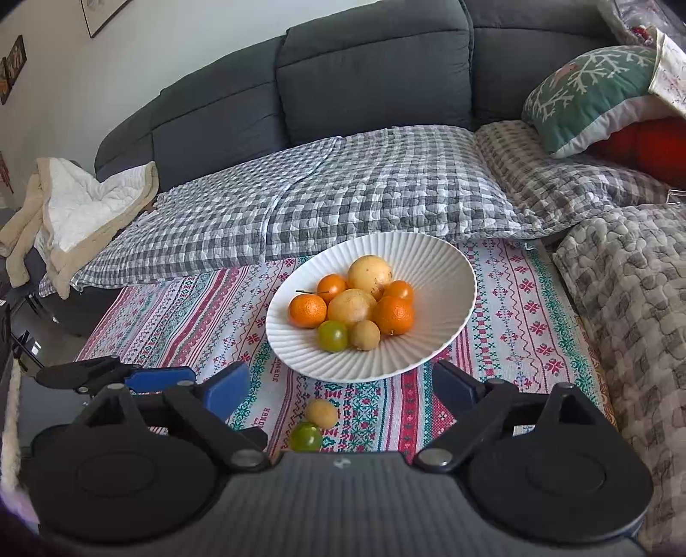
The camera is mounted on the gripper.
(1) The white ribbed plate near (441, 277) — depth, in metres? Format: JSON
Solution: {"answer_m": 0.31}
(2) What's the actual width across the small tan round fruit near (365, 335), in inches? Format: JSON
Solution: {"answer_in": 1}
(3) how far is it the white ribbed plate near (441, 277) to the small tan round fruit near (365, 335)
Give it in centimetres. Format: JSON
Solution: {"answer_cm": 10}
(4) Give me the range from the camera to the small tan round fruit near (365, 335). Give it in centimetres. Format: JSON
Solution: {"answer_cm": 27}
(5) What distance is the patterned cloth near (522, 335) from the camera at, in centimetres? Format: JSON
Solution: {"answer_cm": 26}
